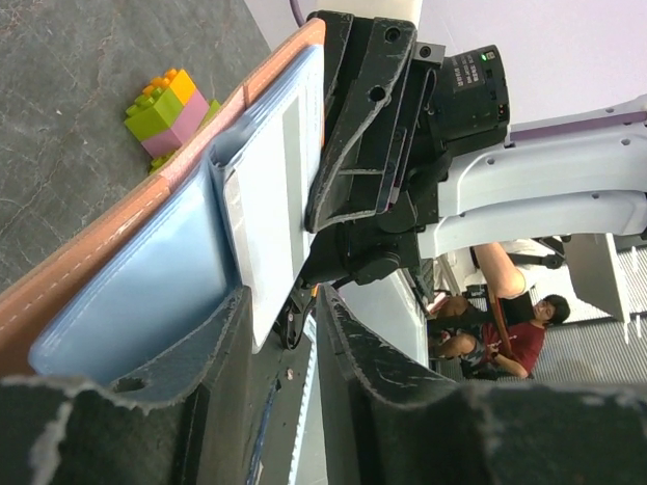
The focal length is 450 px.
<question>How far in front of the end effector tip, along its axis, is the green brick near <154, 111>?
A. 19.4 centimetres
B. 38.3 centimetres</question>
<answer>A.</answer>
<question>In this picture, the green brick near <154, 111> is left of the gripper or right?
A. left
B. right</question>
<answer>A.</answer>
